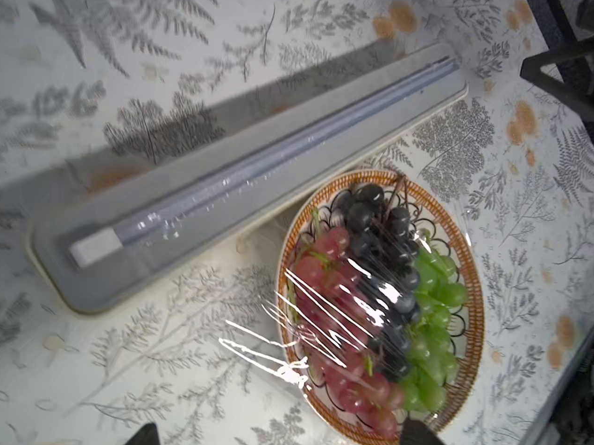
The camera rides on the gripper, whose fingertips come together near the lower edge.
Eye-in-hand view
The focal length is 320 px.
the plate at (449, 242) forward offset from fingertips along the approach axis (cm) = 20.3
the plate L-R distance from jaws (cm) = right 15.8
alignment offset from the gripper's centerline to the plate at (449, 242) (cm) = right 15.8 / down 3.2
